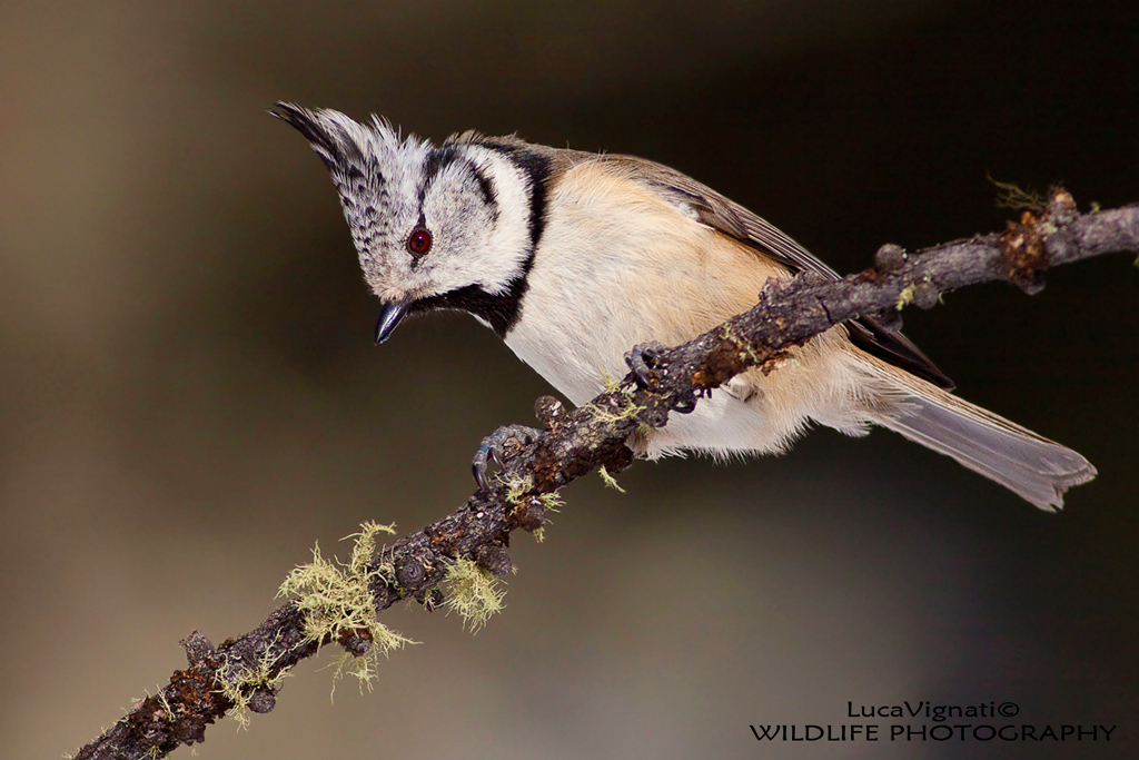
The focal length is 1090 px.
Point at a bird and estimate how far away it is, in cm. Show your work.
Pixel: (634, 289)
Endpoints: (276, 112), (1090, 477)
Size in pixels = sqrt((1090 - 276)^2 + (477 - 112)^2) = 892 px
True size ≈ 12.6 cm
Distance from the camera = focal length * true size / size in pixels = 1090 * 12.6 / 892 = 15.4 cm
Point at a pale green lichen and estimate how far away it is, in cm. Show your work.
Pixel: (345, 602)
Endpoints: (345, 538), (362, 689)
Size in pixels = sqrt((362 - 345)^2 + (689 - 538)^2) = 152 px
True size ≈ 1.7 cm
Distance from the camera = focal length * true size / size in pixels = 1090 * 1.7 / 152 = 12.2 cm
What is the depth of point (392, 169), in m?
0.152
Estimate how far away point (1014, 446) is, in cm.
15.3
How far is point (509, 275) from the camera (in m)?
0.154
